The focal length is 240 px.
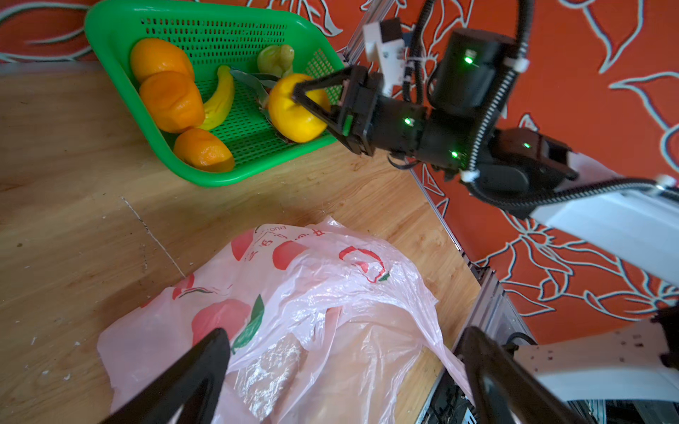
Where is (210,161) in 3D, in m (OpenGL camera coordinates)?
(-0.181, 0.053, -0.320)

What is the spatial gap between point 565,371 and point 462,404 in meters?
0.238

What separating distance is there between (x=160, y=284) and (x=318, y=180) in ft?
0.966

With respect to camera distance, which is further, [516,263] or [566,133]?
[516,263]

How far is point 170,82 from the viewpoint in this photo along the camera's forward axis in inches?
12.73

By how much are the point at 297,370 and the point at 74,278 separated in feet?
0.943

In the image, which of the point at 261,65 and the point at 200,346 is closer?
the point at 200,346

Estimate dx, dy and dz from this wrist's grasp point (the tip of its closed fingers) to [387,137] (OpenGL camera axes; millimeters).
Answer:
(49, 122, -177)

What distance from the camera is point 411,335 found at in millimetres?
323

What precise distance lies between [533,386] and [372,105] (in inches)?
9.23

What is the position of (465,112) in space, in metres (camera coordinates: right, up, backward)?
(0.114, 0.081, -0.227)

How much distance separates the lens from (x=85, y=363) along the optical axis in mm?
247

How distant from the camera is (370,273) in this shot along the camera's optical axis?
25.9cm

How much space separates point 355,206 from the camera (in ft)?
1.693

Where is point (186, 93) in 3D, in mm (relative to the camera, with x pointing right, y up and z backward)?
(-217, 141, -326)

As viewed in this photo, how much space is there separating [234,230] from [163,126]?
16.3cm

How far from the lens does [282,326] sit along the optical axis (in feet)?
0.669

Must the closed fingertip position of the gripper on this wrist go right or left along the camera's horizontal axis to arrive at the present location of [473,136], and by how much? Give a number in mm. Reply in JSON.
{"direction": "right", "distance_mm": 123}

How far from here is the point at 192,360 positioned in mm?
75

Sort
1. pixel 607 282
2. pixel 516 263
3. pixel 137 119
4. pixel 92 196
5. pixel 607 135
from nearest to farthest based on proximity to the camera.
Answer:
pixel 137 119 < pixel 92 196 < pixel 607 135 < pixel 607 282 < pixel 516 263

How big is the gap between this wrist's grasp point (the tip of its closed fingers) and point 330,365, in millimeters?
281

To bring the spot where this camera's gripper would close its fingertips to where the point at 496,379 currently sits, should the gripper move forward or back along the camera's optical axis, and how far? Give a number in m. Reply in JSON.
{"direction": "back", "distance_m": 0.019}

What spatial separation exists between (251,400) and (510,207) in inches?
14.63

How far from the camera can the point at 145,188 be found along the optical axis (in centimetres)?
32.7

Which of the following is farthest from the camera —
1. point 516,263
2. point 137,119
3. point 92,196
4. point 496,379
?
point 516,263

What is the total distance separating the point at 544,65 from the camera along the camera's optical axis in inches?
18.49

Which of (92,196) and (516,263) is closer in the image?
(92,196)
